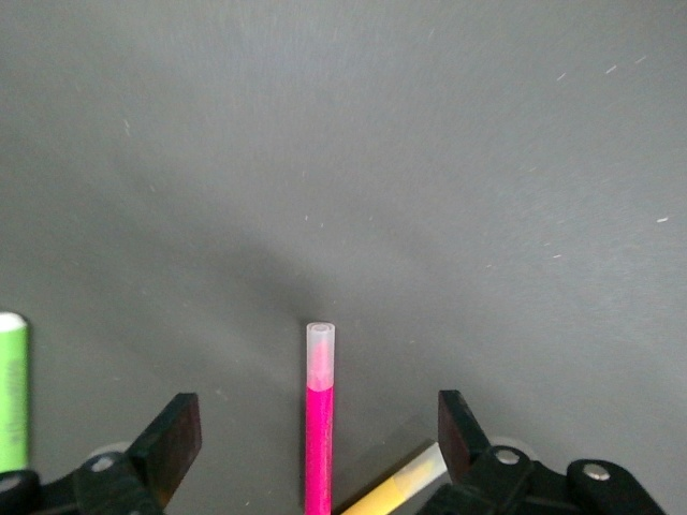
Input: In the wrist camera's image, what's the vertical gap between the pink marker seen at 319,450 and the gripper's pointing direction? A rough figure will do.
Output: 2 in down
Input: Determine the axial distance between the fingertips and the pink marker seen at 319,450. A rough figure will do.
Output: ~3 in
